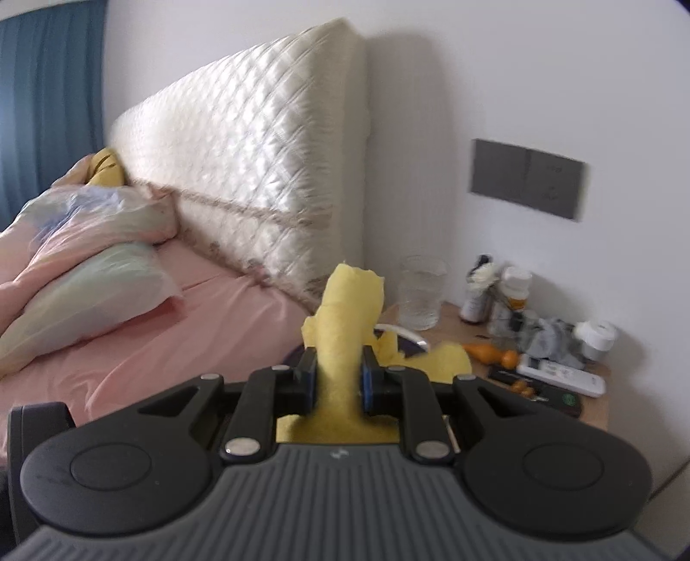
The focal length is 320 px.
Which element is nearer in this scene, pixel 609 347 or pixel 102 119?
pixel 609 347

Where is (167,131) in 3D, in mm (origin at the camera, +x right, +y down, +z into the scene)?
(-498, -432, 790)

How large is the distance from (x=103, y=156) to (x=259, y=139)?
4.493ft

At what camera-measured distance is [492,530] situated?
3.3cm

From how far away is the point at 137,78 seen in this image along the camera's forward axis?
107.1cm

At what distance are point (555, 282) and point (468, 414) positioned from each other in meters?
0.458

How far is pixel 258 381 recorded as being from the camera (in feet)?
0.283

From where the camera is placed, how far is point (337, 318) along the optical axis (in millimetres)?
144

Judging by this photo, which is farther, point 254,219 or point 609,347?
point 254,219

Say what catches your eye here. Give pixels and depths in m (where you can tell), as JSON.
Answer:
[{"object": "grey wall switch", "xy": [528, 184], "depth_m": 0.392}, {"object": "white remote", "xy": [561, 373], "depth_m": 0.357}, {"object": "ribbed glass", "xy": [421, 294]}, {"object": "quilted cream headboard", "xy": [250, 173], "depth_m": 0.571}, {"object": "wooden bedside table", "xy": [457, 335], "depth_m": 0.476}, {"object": "pink bed", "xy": [194, 328], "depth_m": 0.494}]

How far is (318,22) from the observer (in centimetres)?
48.9

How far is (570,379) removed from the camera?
1.131ft

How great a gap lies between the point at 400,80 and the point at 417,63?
4.4cm

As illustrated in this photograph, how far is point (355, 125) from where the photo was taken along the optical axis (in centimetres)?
49.7

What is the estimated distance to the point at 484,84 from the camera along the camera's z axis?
37.5cm

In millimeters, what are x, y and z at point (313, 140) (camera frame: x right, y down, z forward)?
(-37, -215, 474)

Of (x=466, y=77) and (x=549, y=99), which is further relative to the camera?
(x=466, y=77)

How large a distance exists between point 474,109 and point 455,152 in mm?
77
